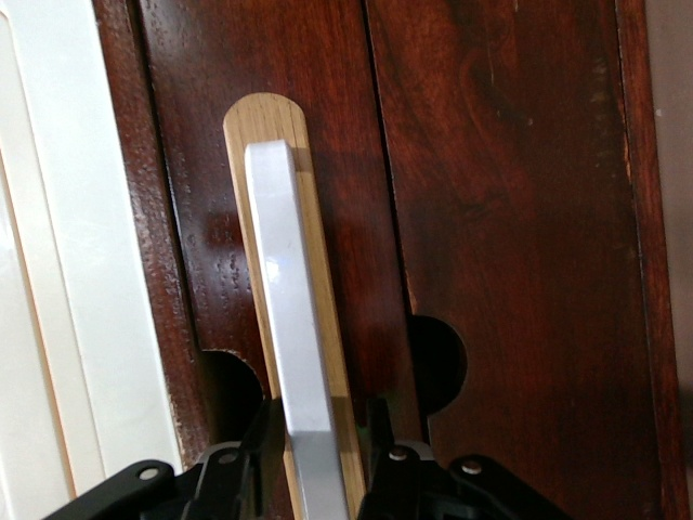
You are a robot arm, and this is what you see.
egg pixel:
Egg not found.
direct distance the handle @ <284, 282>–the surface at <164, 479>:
2.4 inches.
